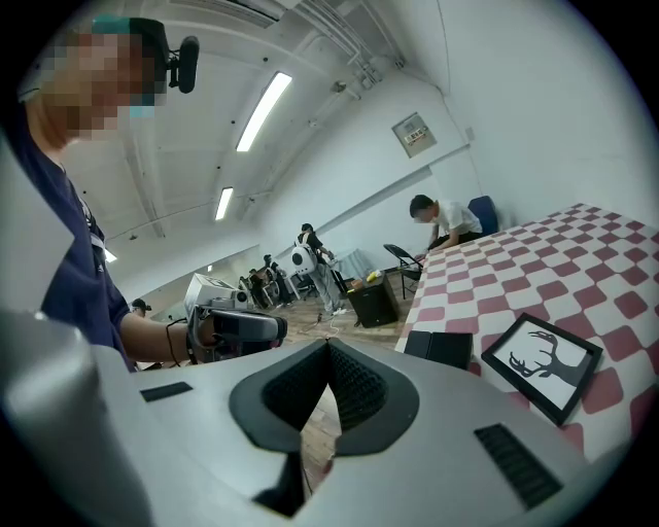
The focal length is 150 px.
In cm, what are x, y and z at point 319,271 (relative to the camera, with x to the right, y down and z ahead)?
(-14.9, 14.5, 255.8)

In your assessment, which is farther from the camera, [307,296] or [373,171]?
[307,296]

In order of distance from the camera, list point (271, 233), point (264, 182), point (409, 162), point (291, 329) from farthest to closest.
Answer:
point (271, 233), point (264, 182), point (291, 329), point (409, 162)

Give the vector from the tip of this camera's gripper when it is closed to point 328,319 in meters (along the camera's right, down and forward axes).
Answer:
(0.011, 0.851, 2.265)

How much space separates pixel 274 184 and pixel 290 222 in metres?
1.104

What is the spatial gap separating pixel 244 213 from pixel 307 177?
251.3 cm

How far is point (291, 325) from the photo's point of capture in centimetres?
280.2

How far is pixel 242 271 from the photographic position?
5186 millimetres

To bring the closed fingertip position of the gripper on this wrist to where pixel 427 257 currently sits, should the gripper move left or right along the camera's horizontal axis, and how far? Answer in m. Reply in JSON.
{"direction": "right", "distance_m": 0.571}

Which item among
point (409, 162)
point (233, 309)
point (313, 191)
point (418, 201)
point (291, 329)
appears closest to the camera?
point (233, 309)

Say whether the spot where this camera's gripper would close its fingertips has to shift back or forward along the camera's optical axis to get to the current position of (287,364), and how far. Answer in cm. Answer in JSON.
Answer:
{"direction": "back", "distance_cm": 3.0}

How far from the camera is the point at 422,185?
201.3 cm

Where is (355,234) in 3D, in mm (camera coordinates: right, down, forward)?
(543, -570, 3065)

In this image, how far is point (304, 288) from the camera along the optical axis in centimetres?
447.4

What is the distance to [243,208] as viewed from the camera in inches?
165.63

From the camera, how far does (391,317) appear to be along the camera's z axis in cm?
158.1

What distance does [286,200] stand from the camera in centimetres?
369.3

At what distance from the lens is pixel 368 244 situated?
300.1cm

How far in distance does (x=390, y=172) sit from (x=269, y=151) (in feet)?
7.908

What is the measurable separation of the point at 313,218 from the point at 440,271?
315.4 cm

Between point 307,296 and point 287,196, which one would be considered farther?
point 307,296

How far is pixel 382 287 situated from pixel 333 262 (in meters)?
1.287

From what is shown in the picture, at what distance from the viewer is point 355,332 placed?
1.726 meters

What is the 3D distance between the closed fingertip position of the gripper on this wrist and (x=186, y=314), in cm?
22.6

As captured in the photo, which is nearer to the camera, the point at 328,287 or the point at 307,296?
the point at 328,287

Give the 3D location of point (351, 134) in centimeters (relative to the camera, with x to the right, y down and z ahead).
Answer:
(38.8, -217.5, 218.3)

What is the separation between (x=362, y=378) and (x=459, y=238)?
170.3cm
